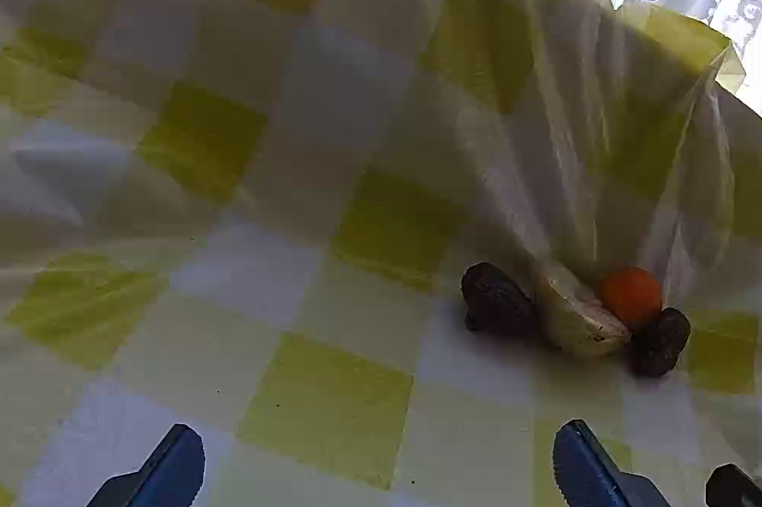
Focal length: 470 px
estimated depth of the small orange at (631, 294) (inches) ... 9.3
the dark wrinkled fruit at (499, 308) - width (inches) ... 1.2
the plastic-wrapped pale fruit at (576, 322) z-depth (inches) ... 8.0
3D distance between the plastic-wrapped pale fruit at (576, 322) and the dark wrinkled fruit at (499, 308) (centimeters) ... 3.7
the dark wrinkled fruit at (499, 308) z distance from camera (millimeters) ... 213
